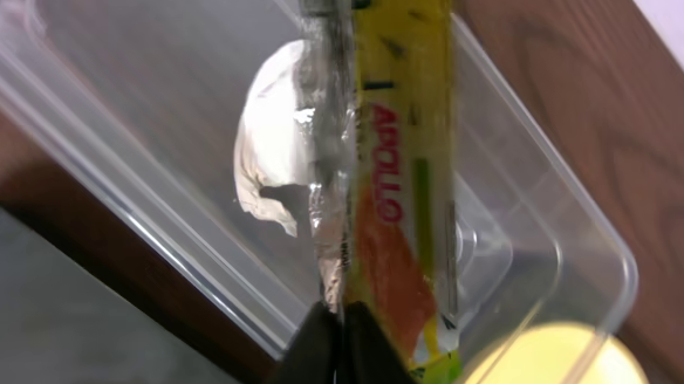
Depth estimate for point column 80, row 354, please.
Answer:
It's 197 millimeters away.
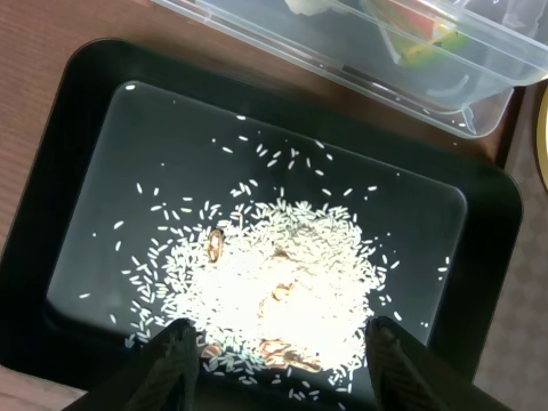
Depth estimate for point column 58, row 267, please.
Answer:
It's 235 millimeters away.
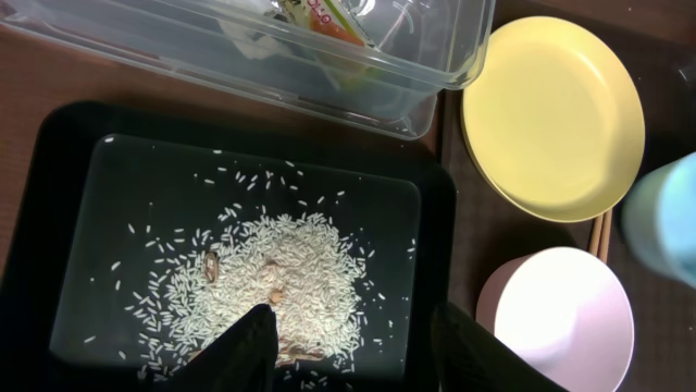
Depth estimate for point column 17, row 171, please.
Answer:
It's 237 millimeters away.
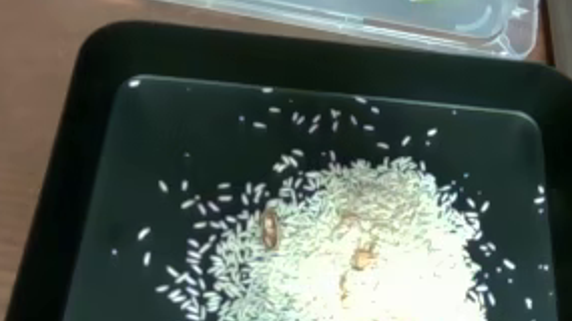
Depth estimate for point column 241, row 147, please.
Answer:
It's 367 millimeters away.
